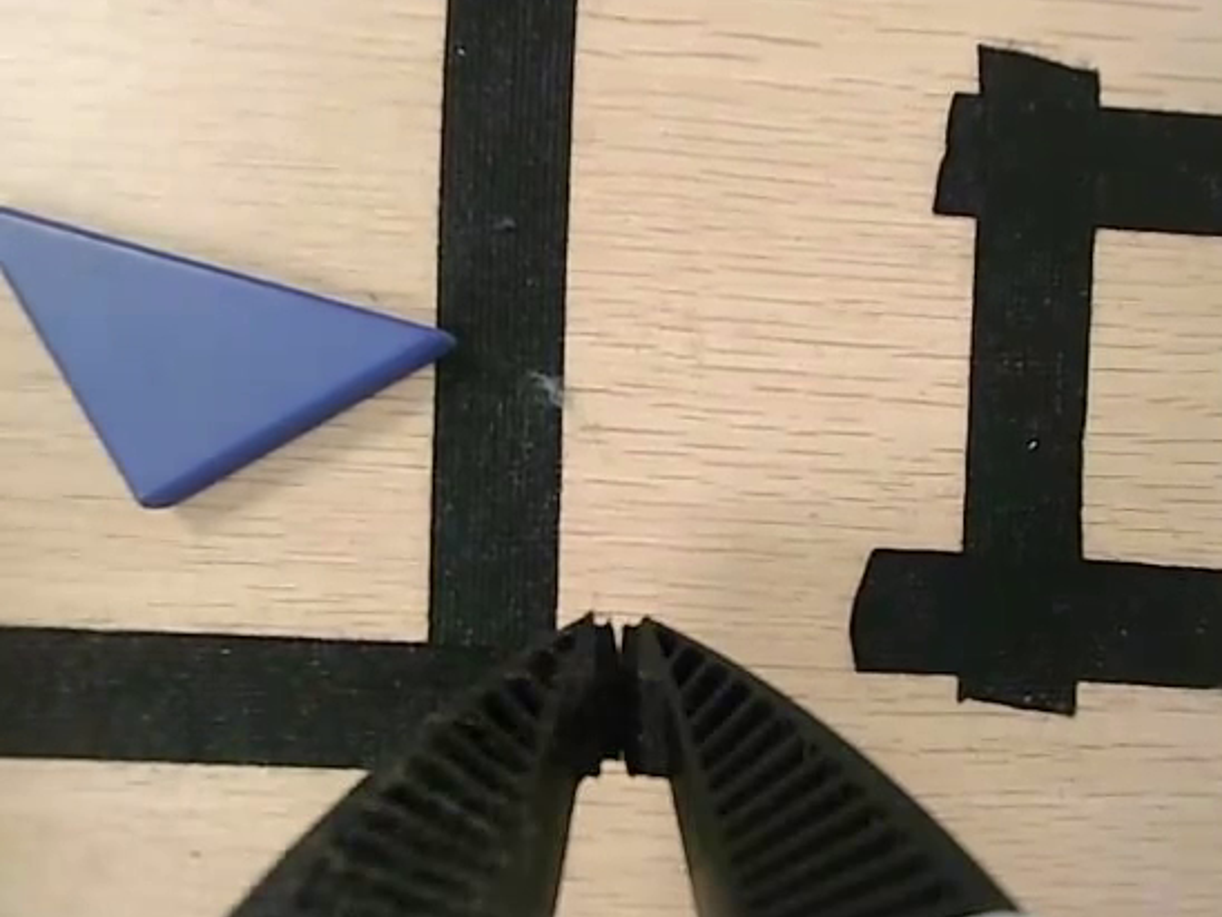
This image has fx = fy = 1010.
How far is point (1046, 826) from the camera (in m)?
0.15
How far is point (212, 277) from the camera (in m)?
0.14
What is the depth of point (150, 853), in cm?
14.5
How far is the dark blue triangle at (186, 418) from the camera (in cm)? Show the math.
True size ~ 3.3 cm
Endpoints: (162, 506), (228, 270)
Apparent size = sqrt((228 - 162)**2 + (506 - 270)**2) = 245 px
Depth = focal length * true size / apparent size = 1010 * 3.3 / 245 = 13.6 cm
